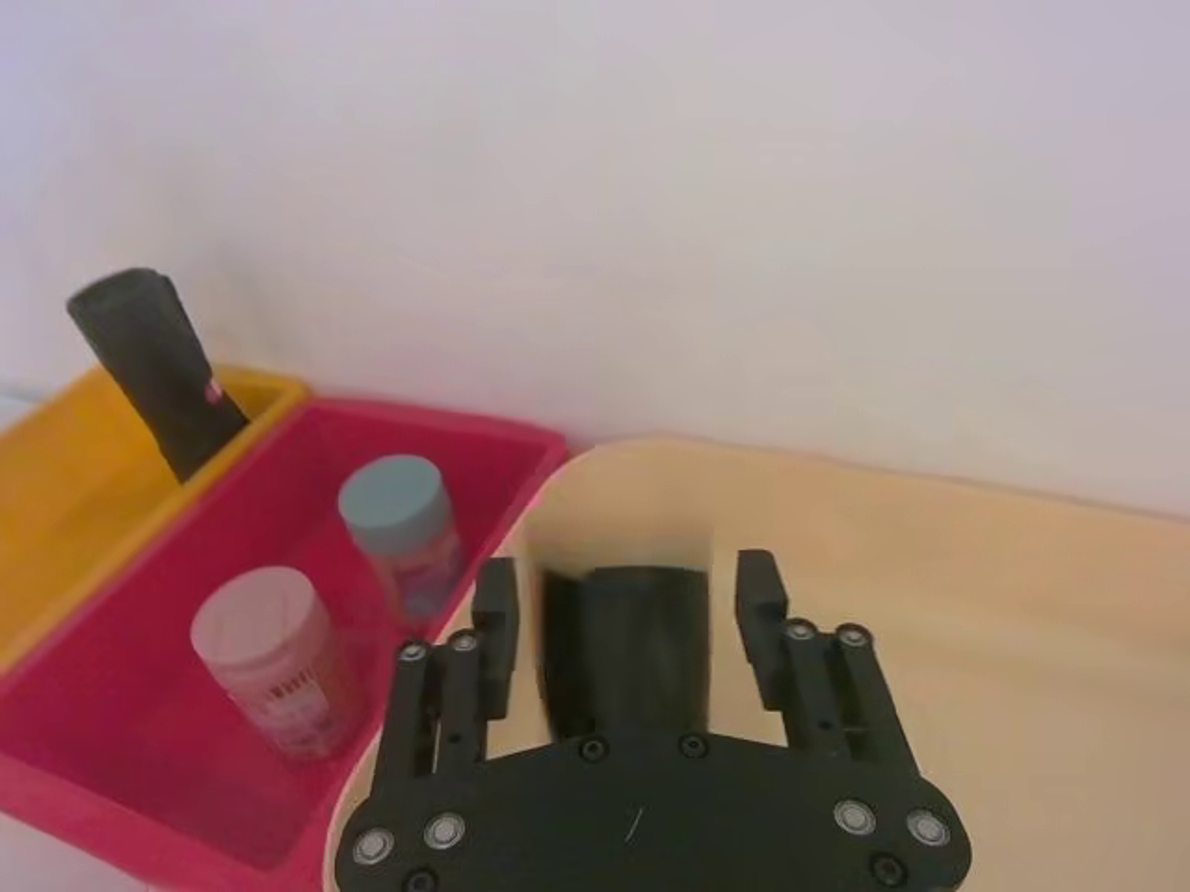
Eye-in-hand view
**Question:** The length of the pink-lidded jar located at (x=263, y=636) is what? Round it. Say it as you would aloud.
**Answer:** nine centimetres

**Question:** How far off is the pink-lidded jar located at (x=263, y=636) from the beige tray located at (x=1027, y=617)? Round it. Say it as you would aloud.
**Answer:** thirty-three centimetres

